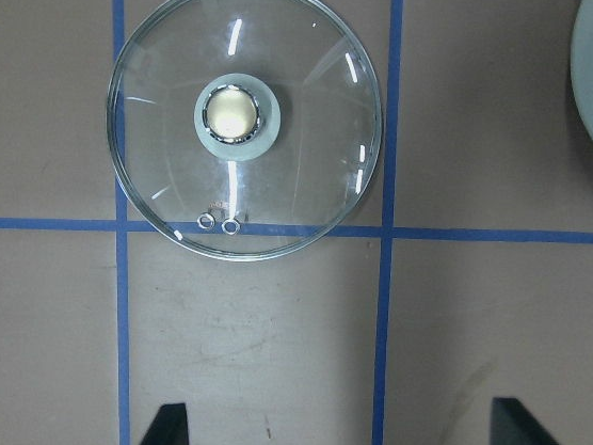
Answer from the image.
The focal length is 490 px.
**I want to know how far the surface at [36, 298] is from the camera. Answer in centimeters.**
Around 46 centimeters.

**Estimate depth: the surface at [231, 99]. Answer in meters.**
Around 0.38 meters.

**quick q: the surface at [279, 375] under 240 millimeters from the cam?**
Nope.

